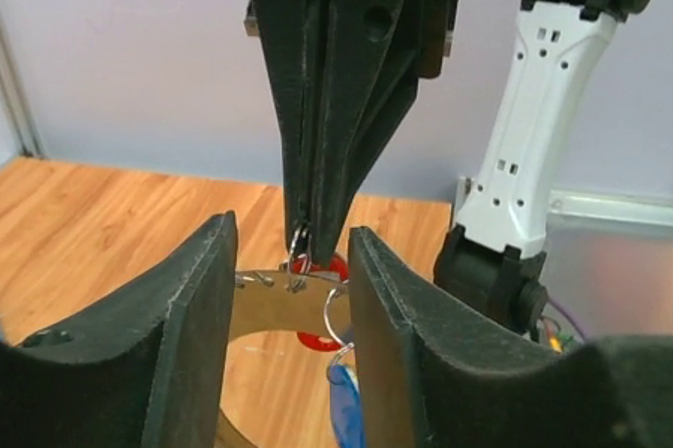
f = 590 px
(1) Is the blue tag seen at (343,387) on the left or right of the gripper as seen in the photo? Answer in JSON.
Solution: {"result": "right"}
